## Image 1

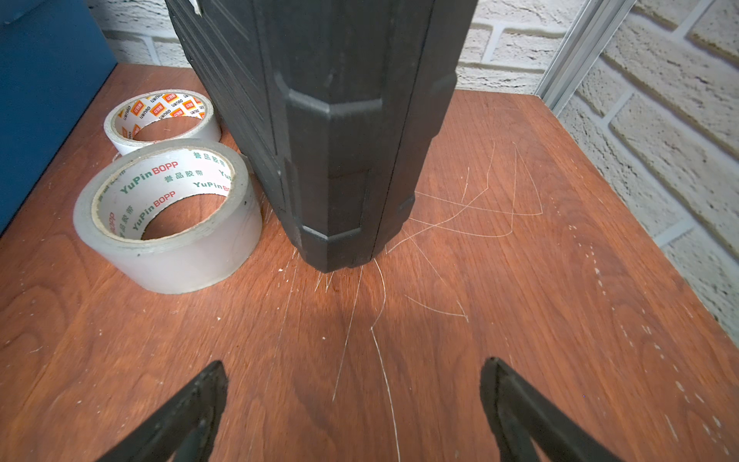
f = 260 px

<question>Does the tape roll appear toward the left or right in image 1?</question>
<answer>Left.</answer>
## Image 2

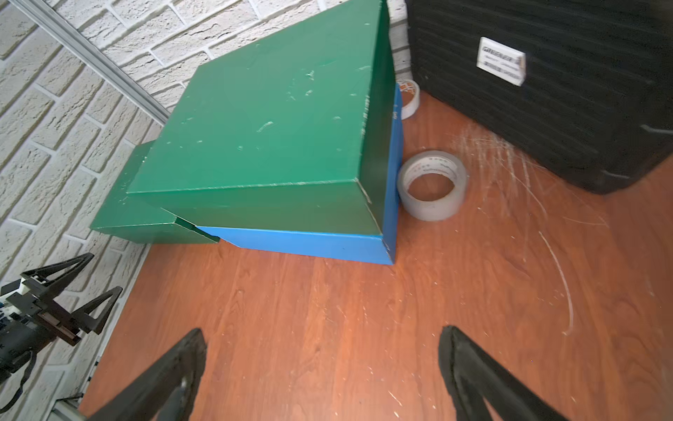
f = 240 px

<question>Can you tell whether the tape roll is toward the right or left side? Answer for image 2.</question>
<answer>Right.</answer>
